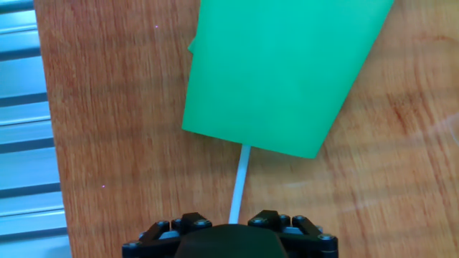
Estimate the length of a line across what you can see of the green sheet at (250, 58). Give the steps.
Real size ≈ 13.2 cm
Endpoints: (193, 47), (353, 80)
Size in the image = sqrt((353 - 193)^2 + (80 - 47)^2) = 163 px
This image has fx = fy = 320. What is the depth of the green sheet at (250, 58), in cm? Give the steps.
Distance = focal length * real size / size in the image = 320 * 13.2 / 163 = 25.9 cm
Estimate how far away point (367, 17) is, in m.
0.258
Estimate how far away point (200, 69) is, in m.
0.258
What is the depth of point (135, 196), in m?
0.286
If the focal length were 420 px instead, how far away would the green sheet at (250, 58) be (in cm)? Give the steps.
Distance = focal length * real size / size in the image = 420 * 13.2 / 163 = 34.0 cm
